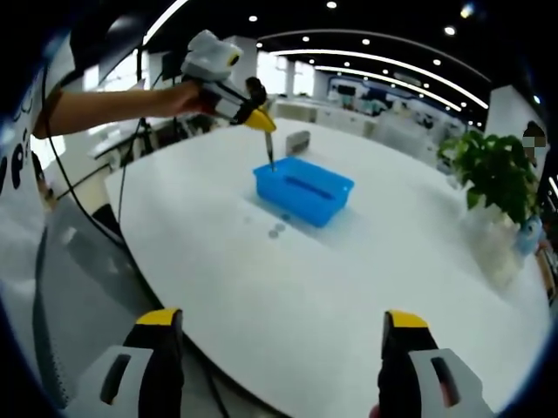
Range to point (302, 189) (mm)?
397mm

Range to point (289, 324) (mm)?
181mm

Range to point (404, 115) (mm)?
3487mm

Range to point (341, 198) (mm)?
292mm

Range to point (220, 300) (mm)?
196mm

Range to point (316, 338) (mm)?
168mm

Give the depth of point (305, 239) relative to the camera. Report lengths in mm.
285mm

